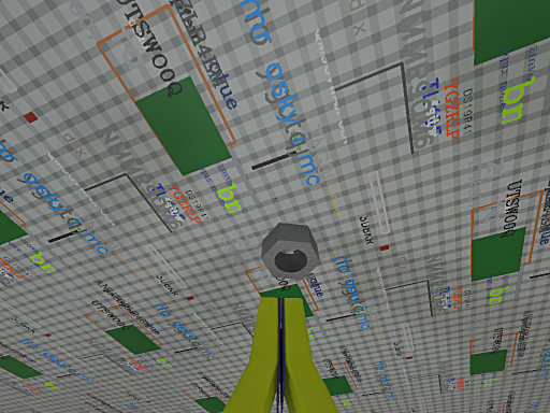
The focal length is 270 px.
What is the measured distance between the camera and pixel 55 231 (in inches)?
6.98

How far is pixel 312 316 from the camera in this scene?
22.4 cm

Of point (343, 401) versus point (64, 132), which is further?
point (343, 401)

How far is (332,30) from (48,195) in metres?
0.181

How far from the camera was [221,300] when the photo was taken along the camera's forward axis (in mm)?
214

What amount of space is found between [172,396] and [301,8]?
39.1 centimetres

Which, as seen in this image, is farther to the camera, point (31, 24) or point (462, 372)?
point (462, 372)

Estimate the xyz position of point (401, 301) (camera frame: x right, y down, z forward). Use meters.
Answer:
(0.100, 0.075, 0.211)

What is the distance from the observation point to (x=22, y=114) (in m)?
0.135

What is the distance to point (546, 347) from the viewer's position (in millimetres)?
245

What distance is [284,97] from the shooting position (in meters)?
0.128

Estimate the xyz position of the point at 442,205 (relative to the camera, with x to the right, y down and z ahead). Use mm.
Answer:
(101, 0, 161)

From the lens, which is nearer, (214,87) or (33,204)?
(214,87)

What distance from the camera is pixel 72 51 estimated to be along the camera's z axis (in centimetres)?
11.9

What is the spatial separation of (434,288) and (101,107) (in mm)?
245

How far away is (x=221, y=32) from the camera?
0.374 feet

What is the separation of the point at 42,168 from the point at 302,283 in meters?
0.179
